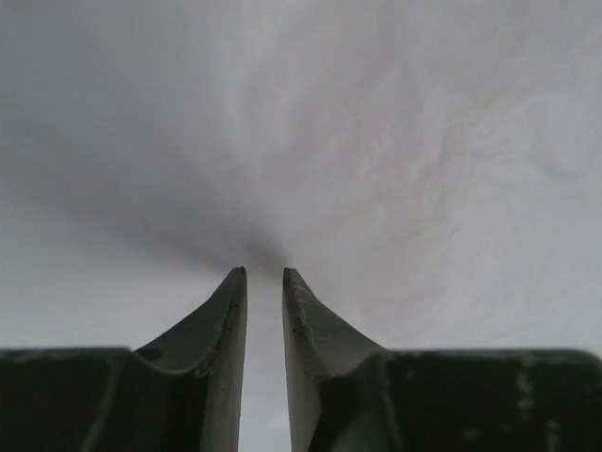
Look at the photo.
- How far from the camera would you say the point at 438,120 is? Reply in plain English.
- Maybe 12.7 cm.
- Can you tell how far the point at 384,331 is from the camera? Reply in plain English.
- Looks like 18.8 cm.
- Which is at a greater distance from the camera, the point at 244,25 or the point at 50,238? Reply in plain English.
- The point at 50,238 is deeper.
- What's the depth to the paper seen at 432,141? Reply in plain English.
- Looks like 13.1 cm.
